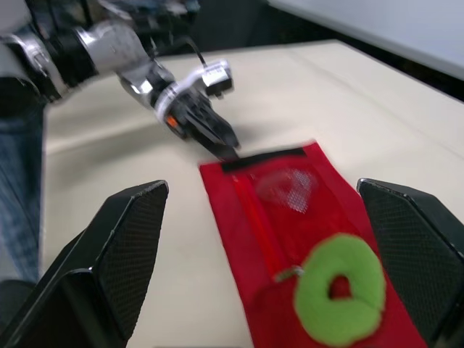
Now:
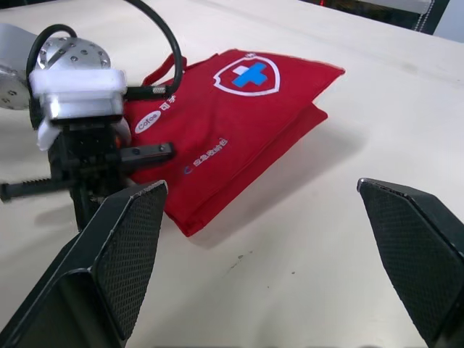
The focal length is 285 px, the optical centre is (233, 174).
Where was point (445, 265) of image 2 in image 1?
on the gripper
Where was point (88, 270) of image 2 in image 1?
on the gripper
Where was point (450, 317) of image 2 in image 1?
on the gripper
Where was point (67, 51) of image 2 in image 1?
moved
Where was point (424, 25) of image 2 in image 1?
out of view
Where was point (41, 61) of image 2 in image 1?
moved
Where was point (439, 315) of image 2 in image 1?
on the gripper
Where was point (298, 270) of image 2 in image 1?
out of view
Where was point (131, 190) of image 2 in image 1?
on the gripper
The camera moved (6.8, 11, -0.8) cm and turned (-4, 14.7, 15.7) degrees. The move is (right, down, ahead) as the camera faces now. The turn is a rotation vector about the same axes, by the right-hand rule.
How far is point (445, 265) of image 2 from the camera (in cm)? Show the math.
Match in image 1: it moves with the camera, so can't triangulate
Estimated depth: about 6.1 cm
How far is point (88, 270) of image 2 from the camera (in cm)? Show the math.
Match in image 1: it moves with the camera, so can't triangulate
Estimated depth: about 5.6 cm
